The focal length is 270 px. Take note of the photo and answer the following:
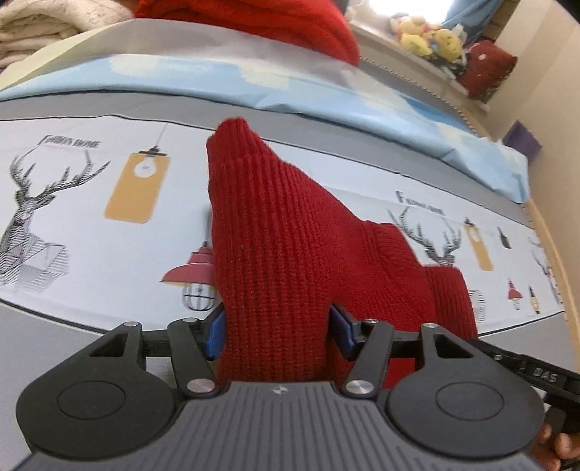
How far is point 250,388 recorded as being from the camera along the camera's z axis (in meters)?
0.06

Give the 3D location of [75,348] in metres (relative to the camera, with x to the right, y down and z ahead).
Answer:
(-0.196, 0.099, 0.184)

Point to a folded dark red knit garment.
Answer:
(290, 261)

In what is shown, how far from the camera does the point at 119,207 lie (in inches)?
10.86

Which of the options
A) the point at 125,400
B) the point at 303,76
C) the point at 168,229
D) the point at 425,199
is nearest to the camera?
the point at 125,400

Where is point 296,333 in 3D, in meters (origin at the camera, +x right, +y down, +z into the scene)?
(0.006, 0.041, 0.118)

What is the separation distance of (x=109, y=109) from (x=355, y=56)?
0.58 meters

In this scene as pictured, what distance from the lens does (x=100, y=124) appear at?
0.33 m

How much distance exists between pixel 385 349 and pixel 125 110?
49.5cm

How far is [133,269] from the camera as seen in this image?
245mm

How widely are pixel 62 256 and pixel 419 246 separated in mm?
492

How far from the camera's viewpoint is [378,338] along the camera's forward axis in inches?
3.46

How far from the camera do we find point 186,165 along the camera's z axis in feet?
1.12

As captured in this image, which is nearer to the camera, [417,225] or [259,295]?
[259,295]

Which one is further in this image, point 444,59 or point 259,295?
point 444,59

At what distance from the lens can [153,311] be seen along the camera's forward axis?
232mm

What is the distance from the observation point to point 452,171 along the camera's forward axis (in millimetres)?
600

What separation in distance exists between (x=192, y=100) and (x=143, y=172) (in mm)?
210

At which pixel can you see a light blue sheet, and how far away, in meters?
[290, 83], 0.527 meters
